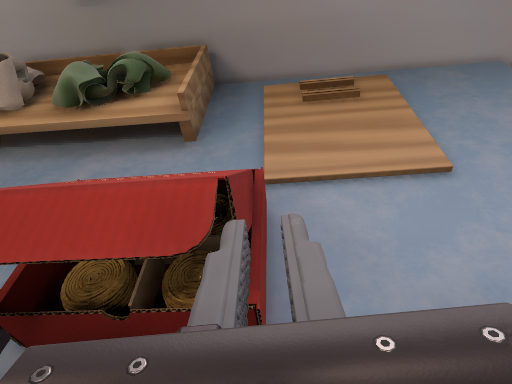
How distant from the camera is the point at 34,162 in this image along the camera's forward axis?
54.2 cm

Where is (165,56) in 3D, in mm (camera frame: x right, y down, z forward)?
(-184, -275, 662)

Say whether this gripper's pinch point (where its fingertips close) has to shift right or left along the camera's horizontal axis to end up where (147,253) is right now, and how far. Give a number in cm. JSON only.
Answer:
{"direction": "left", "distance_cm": 6.2}

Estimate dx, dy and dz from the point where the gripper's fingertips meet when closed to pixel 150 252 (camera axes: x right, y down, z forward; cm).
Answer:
(-6.1, 1.1, 1.1)

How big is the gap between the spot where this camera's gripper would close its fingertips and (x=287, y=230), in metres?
0.023

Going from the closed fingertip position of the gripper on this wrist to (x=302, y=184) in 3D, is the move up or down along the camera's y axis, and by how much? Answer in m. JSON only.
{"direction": "up", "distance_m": 0.031}

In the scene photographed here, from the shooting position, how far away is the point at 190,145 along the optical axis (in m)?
0.531

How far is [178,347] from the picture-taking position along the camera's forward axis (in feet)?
0.232

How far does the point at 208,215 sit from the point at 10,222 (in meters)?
0.122

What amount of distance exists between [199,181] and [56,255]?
88mm

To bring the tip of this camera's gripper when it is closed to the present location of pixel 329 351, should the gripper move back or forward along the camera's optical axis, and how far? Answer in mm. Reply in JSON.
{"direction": "back", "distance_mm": 98}

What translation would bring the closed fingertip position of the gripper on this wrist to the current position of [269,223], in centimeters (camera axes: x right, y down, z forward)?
(1.1, 1.6, 21.9)

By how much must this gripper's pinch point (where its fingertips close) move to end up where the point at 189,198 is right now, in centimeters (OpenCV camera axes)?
(-4.4, -1.7, 3.0)

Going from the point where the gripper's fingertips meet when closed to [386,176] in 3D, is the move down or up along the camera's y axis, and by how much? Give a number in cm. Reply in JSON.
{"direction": "up", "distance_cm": 4.1}

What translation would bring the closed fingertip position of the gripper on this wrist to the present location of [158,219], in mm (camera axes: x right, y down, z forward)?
(-60, -6, 23)

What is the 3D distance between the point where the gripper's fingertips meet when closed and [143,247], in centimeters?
6.7

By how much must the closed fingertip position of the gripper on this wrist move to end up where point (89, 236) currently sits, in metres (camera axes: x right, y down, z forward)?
(-0.098, 0.004, 0.022)

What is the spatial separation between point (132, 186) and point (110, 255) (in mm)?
47

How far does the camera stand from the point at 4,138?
620 millimetres

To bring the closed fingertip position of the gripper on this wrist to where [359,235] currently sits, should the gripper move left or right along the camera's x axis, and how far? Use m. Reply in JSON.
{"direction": "right", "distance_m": 0.108}
